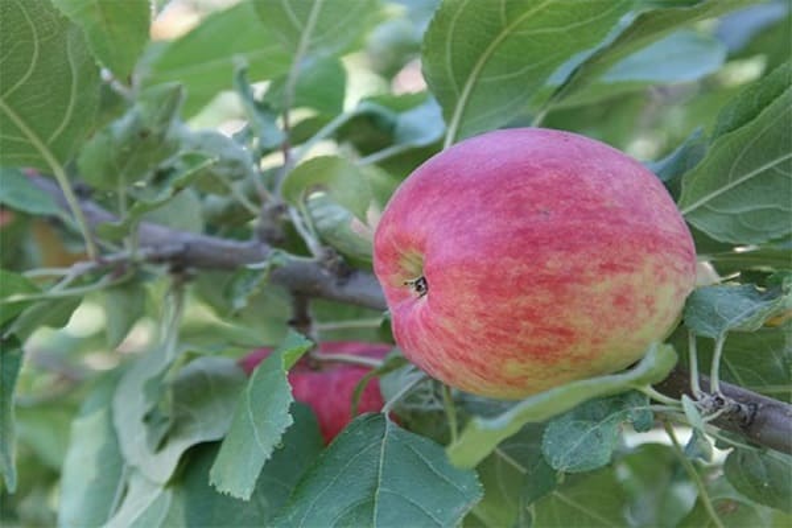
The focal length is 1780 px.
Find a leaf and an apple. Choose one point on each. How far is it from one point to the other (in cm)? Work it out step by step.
Leaf: pixel (556, 405), depth ≈ 36.2 cm
Apple: pixel (529, 263), depth ≈ 39.8 cm
Gap across the image ≈ 2.9 cm
Depth gap = 39.8 - 36.2 = 3.6 cm
Distance = sqrt(gap across the image^2 + depth gap^2) = sqrt(2.9^2 + 3.6^2) = 4.6 cm
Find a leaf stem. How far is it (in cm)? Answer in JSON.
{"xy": [450, 412], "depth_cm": 46.8}
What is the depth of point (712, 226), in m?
0.472
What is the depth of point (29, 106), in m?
0.503
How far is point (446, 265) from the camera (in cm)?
40.7
